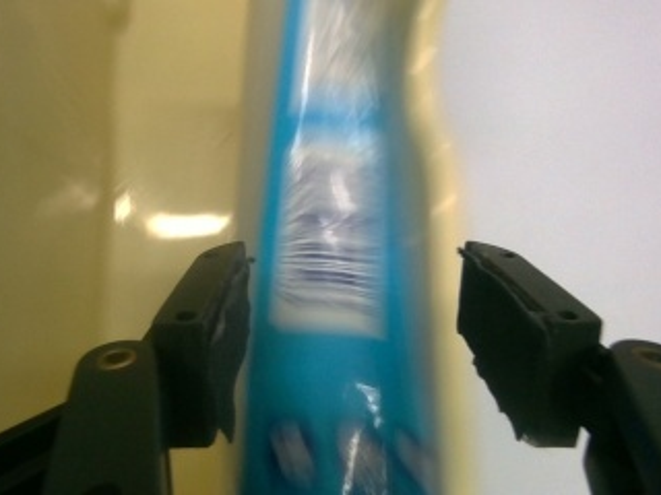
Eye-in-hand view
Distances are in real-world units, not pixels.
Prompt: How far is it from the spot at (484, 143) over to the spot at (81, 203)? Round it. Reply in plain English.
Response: Somewhere around 27 centimetres.

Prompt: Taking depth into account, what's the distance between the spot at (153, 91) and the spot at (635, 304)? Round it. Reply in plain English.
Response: They're about 38 centimetres apart.

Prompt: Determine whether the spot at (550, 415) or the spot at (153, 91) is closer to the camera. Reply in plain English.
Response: Looks like the spot at (550, 415).

